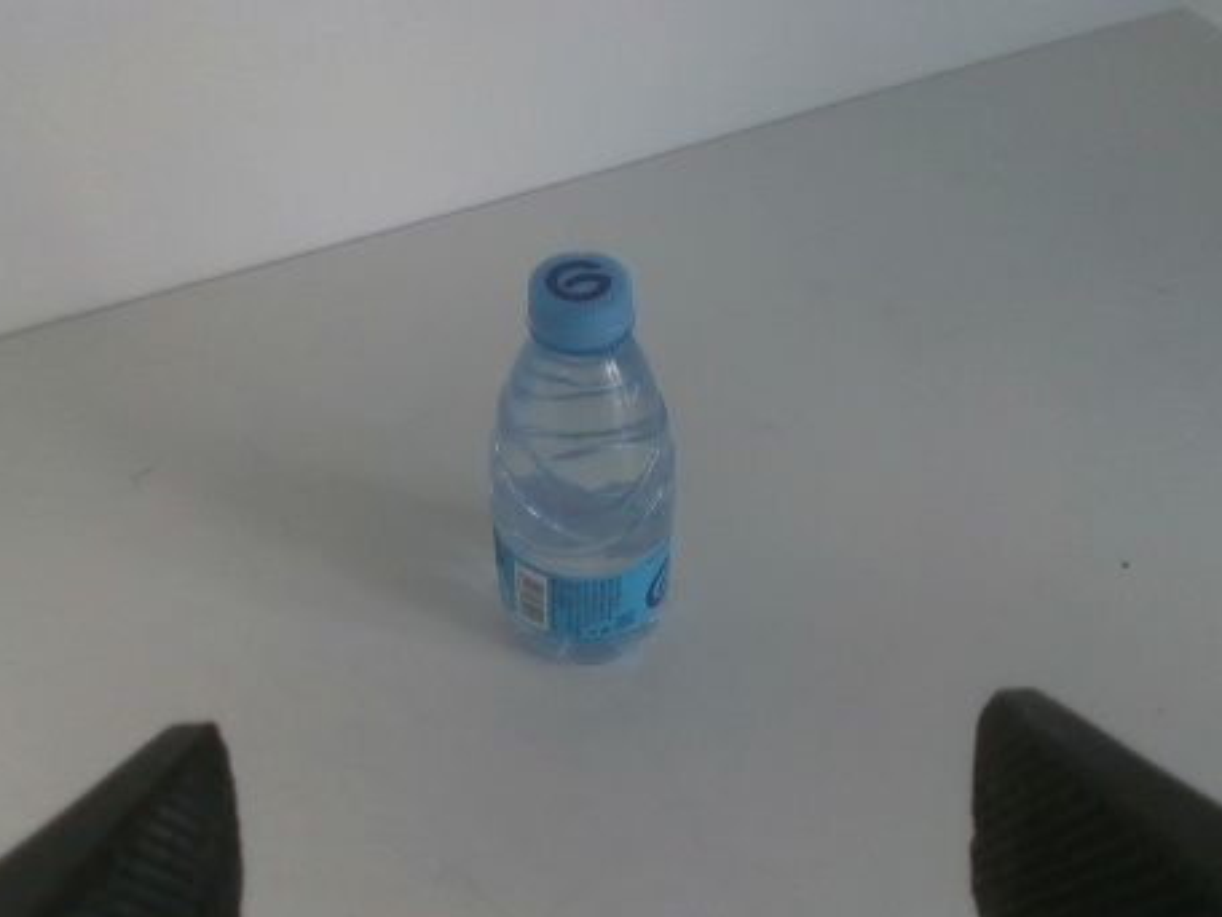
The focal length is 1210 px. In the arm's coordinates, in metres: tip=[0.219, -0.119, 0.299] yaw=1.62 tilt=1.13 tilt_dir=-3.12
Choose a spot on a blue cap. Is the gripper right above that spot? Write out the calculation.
Blue cap: at (582, 282)
Where the gripper would land: below the picture
Error right in the picture ≈ 0.004 m
Error up in the picture ≈ 0.231 m
Picture right, in the arm's axes = (cos(yaw), sin(yaw)) = (cos(1.62), sin(1.62)) = (-0.049, 0.999)
Picture up, in the arm's axes = (-sin(yaw), cos(yaw)) = (-0.999, -0.049)
Move = error right × picture right + error up × picture up = 0.004 × (-0.049, 0.999) + 0.231 × (-0.999, -0.049) = (-0.231, -0.007) m
New position = tip + move = (0.219, -0.119) + (-0.231, -0.007) = (-0.012, -0.126) m
Length of the move = √((-0.231)² + (-0.007)²) = 0.231 m
Lined up (within 0.02 m)? 0.231 ≥ 0.02, so no
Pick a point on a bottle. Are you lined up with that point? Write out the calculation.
Bottle: at (582, 446)
Where the gripper would land: below the picture
Error right in the picture ≈ 0.007 m
Error up in the picture ≈ 0.214 m
Picture right, in the arm's axes = (cos(yaw), sin(yaw)) = (cos(1.62), sin(1.62)) = (-0.049, 0.999)
Picture up, in the arm's axes = (-sin(yaw), cos(yaw)) = (-0.999, -0.049)
Move = error right × picture right + error up × picture up = 0.007 × (-0.049, 0.999) + 0.214 × (-0.999, -0.049) = (-0.214, -0.003) m
New position = tip + move = (0.219, -0.119) + (-0.214, -0.003) = (0.005, -0.122) m
Length of the move = √((-0.214)² + (-0.003)²) = 0.214 m
Lined up (within 0.02 m)? 0.214 ≥ 0.02, so no
